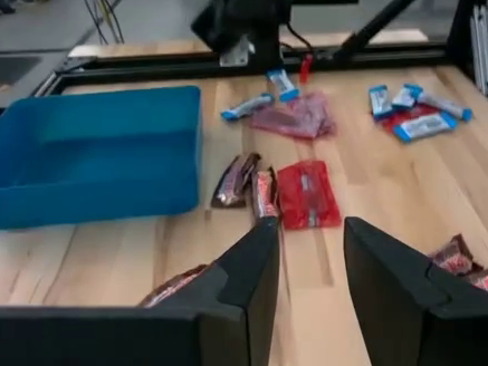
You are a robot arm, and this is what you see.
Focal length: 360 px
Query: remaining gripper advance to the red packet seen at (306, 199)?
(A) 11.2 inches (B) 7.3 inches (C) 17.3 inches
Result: A
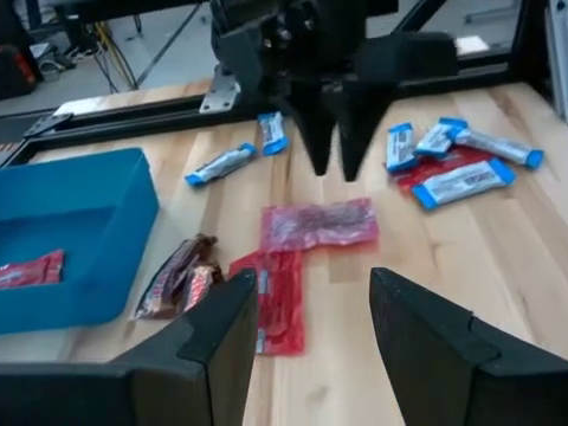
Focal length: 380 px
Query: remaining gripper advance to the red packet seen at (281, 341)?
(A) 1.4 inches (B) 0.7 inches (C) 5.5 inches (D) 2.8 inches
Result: C
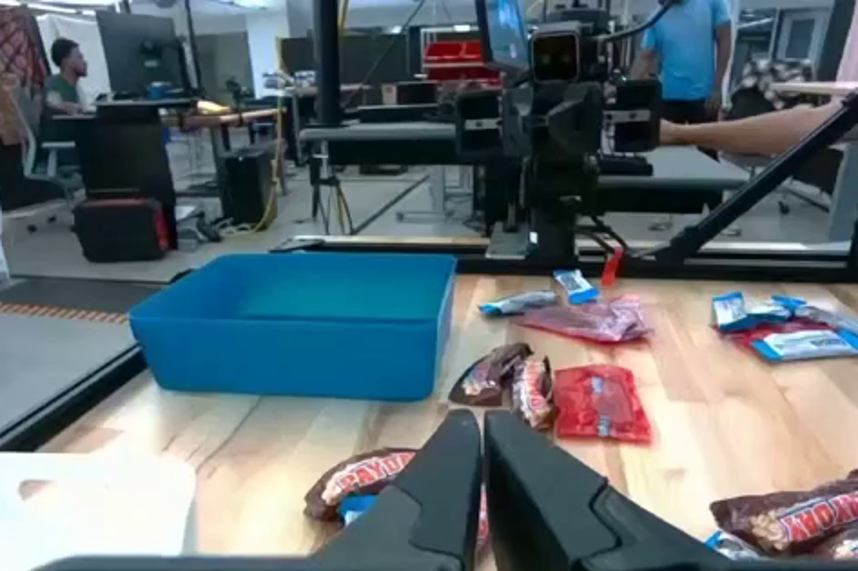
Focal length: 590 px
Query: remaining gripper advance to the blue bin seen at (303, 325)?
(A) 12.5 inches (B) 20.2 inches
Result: A
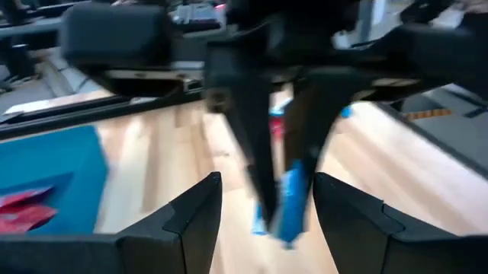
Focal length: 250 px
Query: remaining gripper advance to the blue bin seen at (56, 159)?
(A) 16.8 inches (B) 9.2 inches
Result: B
